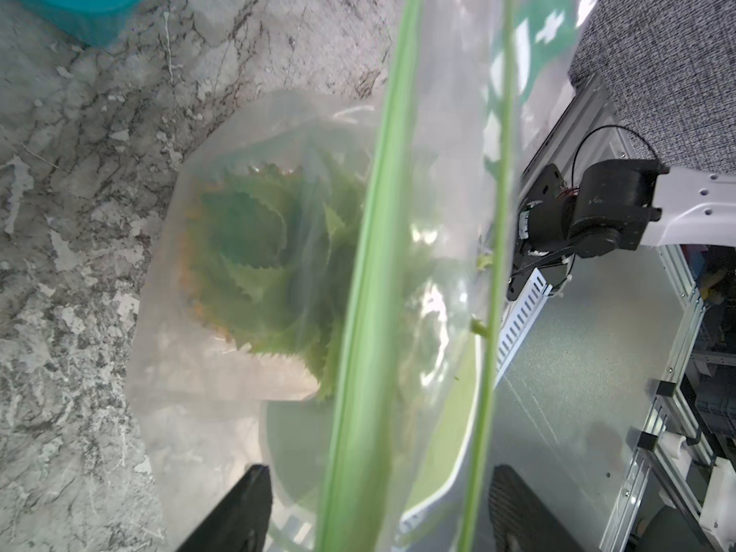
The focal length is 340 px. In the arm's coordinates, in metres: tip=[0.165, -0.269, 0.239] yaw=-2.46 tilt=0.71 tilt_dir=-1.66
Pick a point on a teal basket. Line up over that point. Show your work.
Teal basket: pixel (90, 7)
Going straight down, the gripper lands at: (240, 358)
Offset right in the image ≈ -0.084 m
Offset up in the image ≈ 0.178 m
Image right, in the arm's axes = (cos(yaw), sin(yaw)) = (cos(-2.46), sin(-2.46)) = (-0.777, -0.630)
Image up, in the arm's axes = (-sin(yaw), cos(yaw)) = (0.630, -0.777)
Move = offset right × image right + offset up × image up = -0.084 × (-0.777, -0.630) + 0.178 × (0.630, -0.777) = (0.177, -0.085) m
Goal = tip + move = (0.165, -0.269) + (0.177, -0.085) = (0.342, -0.354) m
Length of the move = √(0.177² + (-0.085)²) = 0.196 m
Lined up before the move (within 0.02 m)? 0.196 ≥ 0.02, so no
